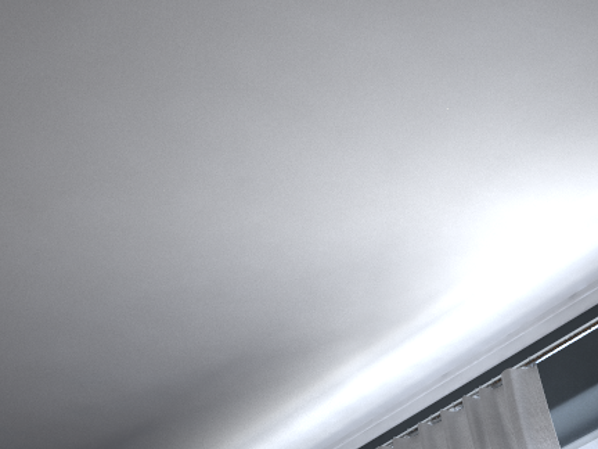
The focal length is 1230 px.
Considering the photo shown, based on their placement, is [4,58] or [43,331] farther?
[43,331]

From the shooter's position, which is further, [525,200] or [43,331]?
[43,331]

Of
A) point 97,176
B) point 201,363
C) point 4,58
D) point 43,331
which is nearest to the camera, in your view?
point 4,58

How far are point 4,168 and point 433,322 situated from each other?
1.37 m

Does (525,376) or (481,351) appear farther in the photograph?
(481,351)

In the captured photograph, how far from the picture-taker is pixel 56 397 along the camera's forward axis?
3.64 m

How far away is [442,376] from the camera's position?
12.5 ft

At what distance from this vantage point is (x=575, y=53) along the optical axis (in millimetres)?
2722

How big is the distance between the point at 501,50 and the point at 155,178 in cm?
85

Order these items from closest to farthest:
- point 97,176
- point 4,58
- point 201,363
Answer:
point 4,58, point 97,176, point 201,363

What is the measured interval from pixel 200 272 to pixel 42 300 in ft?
1.39

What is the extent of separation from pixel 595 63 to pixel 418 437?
1.34 metres

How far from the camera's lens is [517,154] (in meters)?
2.98

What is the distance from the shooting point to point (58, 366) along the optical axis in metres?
3.51

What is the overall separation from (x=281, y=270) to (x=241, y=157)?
1.60 ft

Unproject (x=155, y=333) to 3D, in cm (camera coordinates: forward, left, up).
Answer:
(343, 40, -30)

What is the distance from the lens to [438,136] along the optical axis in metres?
2.89

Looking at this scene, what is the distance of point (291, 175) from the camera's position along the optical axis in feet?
9.65

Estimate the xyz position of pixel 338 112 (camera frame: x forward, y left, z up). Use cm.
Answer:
(278, -9, 25)

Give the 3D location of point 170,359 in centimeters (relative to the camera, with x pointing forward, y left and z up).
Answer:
(355, 37, -39)

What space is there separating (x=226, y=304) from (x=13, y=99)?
97 centimetres

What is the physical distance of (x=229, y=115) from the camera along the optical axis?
2.75 m

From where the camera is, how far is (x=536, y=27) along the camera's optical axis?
2.64 m
